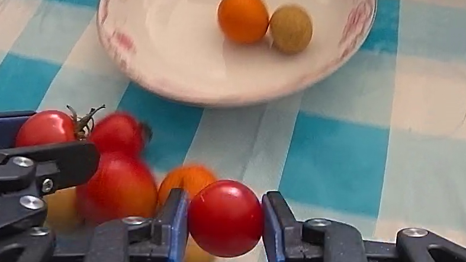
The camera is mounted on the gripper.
If fog creeps into the image from the top edge, which of the big red tomato at 226,223 or the tan round fruit at 292,27 is swallowed first?
The tan round fruit
In a camera coordinate system whose z axis points into the scene, would the big red tomato at 226,223 sit at a higher z than the tan round fruit at 292,27?
No
Suppose the big red tomato at 226,223 and the tan round fruit at 292,27 traded spots. Would the big red tomato at 226,223 then be farther from the camera than the tan round fruit at 292,27?
Yes
If the photo were read like a map with north at the top, which of the big red tomato at 226,223 or the tan round fruit at 292,27 would be further south?
The big red tomato
